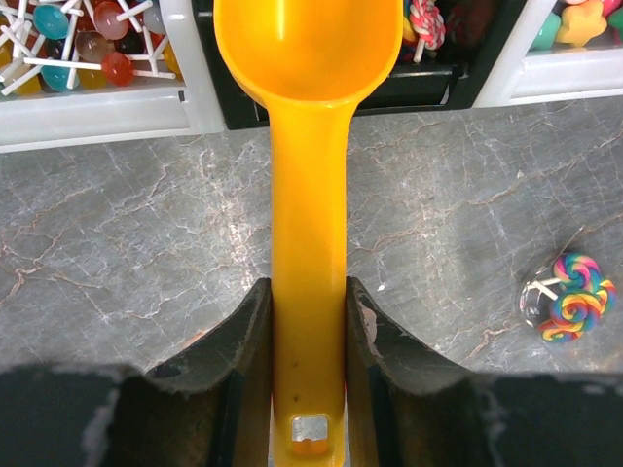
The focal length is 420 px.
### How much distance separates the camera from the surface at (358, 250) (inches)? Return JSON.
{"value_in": 10.0}

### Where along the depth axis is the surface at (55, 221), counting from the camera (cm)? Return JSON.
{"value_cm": 23.7}

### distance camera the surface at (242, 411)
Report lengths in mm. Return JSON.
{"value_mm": 70}

